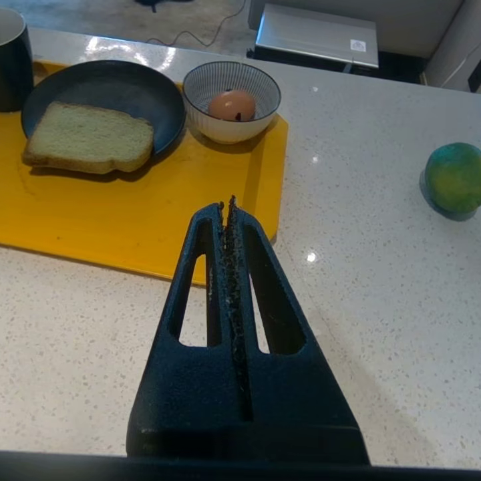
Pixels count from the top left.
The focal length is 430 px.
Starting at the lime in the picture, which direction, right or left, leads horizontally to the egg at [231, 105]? left
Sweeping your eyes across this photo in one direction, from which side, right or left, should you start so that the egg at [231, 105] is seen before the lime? left
